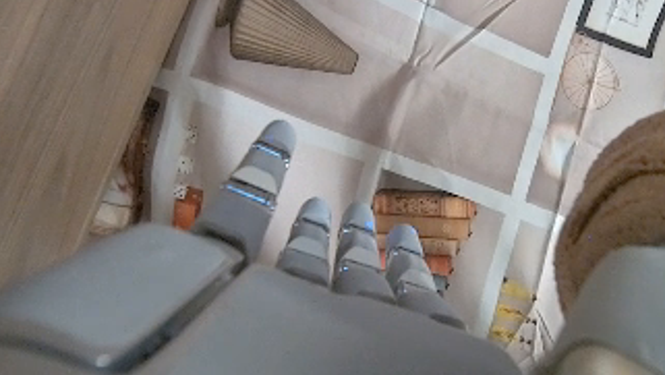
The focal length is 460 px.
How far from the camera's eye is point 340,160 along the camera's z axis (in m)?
0.493

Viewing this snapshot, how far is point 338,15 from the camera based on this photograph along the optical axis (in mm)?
475

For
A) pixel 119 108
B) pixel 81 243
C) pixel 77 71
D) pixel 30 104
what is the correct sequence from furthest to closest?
pixel 81 243 → pixel 119 108 → pixel 77 71 → pixel 30 104

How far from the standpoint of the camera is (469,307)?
46.9cm

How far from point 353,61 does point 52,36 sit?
0.252 metres

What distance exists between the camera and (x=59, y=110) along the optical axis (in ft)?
1.176

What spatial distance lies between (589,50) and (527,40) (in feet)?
0.240

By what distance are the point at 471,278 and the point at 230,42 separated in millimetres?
320

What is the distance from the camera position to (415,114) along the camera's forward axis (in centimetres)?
47.5

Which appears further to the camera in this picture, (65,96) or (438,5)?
(438,5)

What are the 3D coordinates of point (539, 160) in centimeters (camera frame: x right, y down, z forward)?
(22.1, -2.7, 45.8)

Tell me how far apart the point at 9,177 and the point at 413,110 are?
32.4cm

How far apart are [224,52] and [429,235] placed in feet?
0.846

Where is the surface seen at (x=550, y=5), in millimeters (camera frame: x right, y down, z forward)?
(239, -186, 471)

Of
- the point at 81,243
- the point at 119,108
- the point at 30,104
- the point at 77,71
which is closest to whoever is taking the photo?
the point at 30,104

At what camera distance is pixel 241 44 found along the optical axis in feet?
1.520

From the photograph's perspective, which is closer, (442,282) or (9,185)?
(9,185)

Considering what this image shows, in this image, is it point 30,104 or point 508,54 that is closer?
point 30,104

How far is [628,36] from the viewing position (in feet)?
1.544

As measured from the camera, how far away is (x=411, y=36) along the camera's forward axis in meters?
0.481

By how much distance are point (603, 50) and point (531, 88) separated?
0.098 meters

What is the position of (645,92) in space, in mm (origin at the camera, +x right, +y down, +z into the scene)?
(350, -100, 461)

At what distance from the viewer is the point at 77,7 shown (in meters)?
0.331
